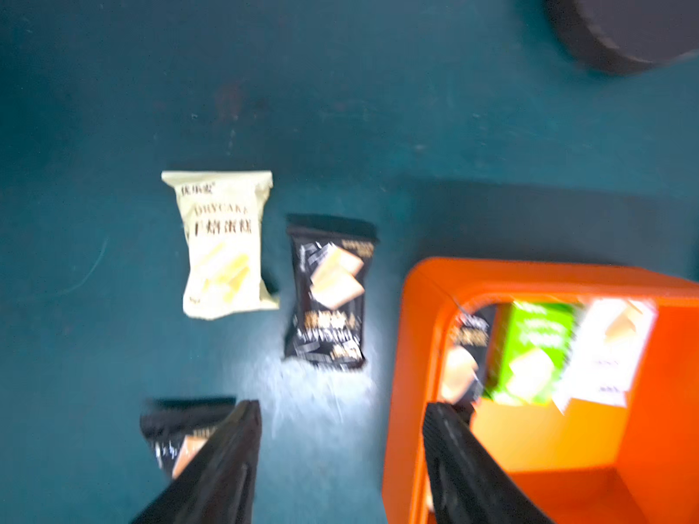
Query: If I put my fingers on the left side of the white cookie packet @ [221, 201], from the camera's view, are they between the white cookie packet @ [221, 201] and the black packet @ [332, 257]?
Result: no
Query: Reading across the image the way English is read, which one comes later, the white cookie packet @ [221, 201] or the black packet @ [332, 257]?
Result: the black packet
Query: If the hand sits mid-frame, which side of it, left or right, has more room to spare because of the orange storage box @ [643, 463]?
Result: left
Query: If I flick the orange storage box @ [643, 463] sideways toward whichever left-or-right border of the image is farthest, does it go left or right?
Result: left
